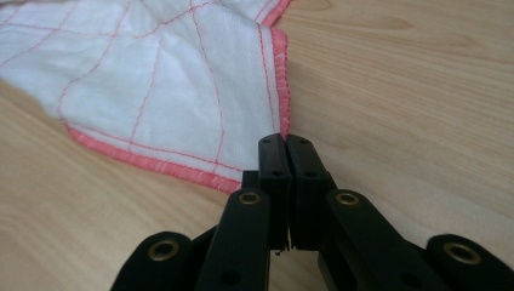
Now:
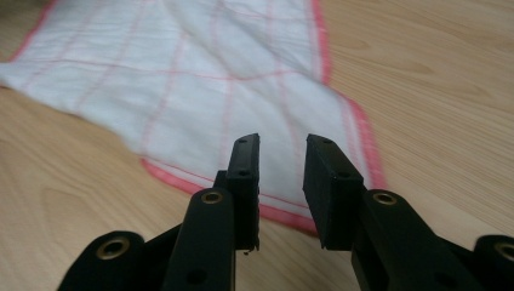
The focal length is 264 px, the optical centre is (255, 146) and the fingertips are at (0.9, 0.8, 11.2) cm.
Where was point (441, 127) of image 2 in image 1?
[423, 92]
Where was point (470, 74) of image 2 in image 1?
[457, 22]
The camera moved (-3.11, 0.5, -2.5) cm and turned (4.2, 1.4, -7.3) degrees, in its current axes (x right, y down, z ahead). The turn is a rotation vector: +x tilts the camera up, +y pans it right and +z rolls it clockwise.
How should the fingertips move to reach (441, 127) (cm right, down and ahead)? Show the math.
In image 1: (423, 92)
Lens distortion: small
Corrected for the turn = (423, 92) rotated by (-4.2, -1.4, 7.3) degrees = (417, 133)
Disparity in x = 417 - 441 = -24 px
Pixels from centre = 417 - 255 = 162 px
Depth = (focal length · move right - pixels from centre · move ahead) / disparity = (264 · (-3.11) - 162 · (-2.5)) / (-24) = (-821.04 - (-405)) / (-24) = -416.04 / (-24) = 17.3 cm
Right of the camera = (x - centre x) · depth / focal length = (441 - 255) · 17.3 / 264 = 12.2 cm
Down from the camera = (y - centre y) · depth / focal length = (127 - 146) · 17.3 / 264 = -1.2 cm
From the fingertips = (right, down, depth) - fingertips = (12.2, -1.2, 17.3) - (0.9, 0.8, 11.2) = (11.3, -2.0, 6.1) cm
Between the fingers? no
